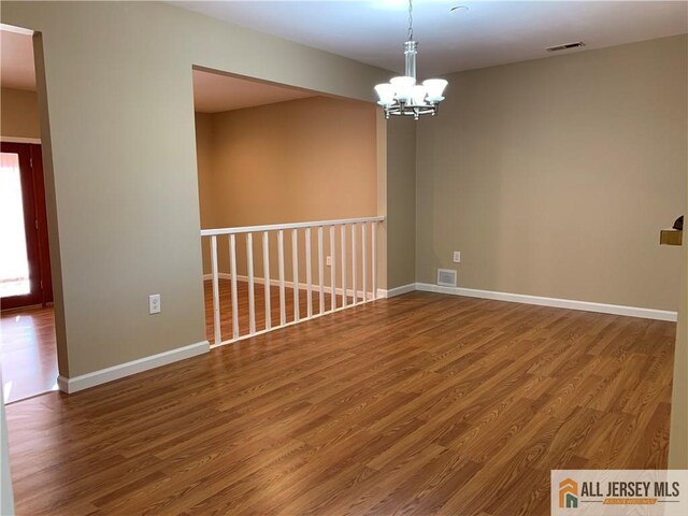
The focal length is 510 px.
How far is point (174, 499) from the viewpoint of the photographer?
1.88 m

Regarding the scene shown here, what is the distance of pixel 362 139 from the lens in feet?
18.3

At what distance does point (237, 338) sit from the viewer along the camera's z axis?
3896mm

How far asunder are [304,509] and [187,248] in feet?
6.91

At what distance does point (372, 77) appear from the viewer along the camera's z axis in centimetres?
485

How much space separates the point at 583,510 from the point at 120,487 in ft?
5.66

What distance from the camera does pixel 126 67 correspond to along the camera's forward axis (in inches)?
119

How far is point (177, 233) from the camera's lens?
3381mm

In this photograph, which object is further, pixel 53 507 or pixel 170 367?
pixel 170 367

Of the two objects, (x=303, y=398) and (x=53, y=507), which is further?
(x=303, y=398)

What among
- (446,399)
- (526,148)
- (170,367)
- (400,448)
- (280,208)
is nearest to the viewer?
(400,448)

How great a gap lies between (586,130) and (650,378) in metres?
2.42

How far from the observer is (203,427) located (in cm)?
245

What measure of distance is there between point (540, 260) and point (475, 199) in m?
0.89

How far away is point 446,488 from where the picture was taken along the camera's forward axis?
1.93 m

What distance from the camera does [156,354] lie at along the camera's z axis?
330cm

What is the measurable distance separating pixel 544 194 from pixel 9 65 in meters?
4.83

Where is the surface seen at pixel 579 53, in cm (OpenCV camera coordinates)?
(207, -179, 443)

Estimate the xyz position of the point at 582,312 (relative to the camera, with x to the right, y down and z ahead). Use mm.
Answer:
(2171, 495, 4605)

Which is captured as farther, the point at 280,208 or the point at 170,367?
the point at 280,208

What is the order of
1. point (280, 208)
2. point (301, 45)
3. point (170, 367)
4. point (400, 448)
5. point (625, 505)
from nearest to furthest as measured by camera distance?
1. point (625, 505)
2. point (400, 448)
3. point (170, 367)
4. point (301, 45)
5. point (280, 208)

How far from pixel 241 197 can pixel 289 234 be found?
968mm

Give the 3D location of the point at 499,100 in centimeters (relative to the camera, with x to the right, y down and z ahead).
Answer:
(152, -154, 494)
